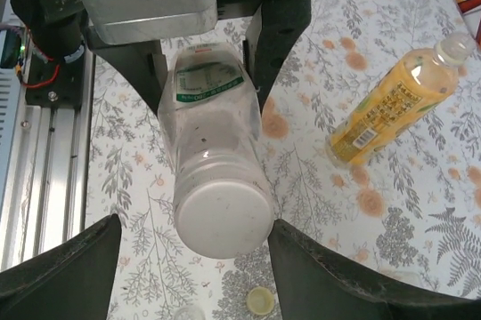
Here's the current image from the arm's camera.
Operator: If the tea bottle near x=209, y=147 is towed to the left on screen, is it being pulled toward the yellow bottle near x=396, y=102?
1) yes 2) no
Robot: 2)
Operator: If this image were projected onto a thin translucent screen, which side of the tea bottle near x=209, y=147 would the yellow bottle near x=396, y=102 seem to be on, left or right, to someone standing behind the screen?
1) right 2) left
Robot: 2)
